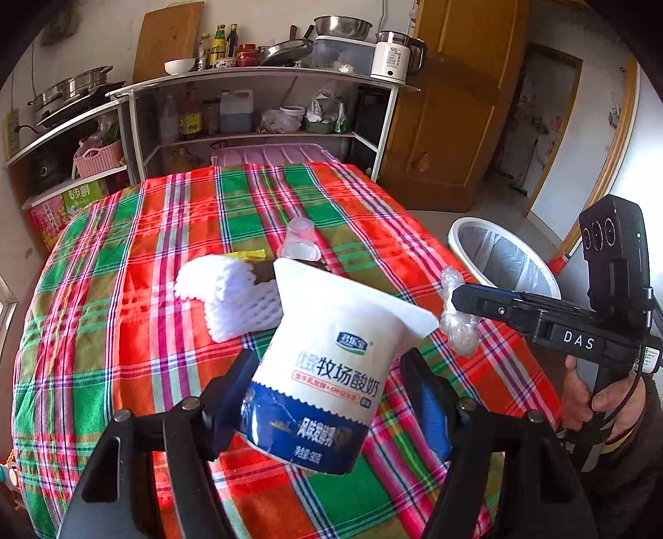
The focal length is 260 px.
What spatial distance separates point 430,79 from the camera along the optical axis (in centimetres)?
84.8

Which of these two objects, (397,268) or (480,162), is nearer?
(397,268)

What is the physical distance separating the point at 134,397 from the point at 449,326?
0.820 ft

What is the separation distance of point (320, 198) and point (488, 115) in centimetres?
146.3

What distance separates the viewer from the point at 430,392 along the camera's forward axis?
0.082m

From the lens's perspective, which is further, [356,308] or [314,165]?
[314,165]

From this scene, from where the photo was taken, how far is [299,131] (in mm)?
1075

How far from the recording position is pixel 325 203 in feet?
1.195

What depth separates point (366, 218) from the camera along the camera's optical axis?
349 mm

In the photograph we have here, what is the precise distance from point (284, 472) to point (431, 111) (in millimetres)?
1434

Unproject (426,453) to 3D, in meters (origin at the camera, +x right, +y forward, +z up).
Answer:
(0.074, 0.150, -0.126)

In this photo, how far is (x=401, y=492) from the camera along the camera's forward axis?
12.7 centimetres

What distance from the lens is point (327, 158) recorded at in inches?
39.96

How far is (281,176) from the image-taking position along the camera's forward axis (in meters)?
0.402

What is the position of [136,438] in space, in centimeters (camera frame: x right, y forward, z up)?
(-6.2, 5.4, -5.0)

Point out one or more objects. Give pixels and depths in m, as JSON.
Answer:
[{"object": "yogurt cup", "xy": [327, 373], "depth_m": 0.084}]

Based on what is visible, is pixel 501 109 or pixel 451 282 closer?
pixel 451 282

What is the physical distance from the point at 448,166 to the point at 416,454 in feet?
5.064
